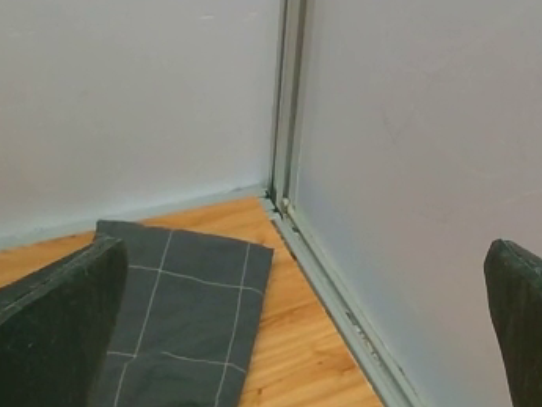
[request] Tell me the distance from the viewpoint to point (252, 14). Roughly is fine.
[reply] approximately 687 mm
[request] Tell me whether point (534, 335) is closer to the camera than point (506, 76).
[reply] yep
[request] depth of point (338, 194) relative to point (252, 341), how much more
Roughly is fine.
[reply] approximately 105 mm
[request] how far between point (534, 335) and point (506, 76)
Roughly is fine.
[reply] approximately 344 mm
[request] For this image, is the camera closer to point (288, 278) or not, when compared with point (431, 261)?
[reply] nope
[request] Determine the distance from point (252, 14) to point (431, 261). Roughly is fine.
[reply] approximately 342 mm
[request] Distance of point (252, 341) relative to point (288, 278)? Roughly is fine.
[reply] approximately 107 mm
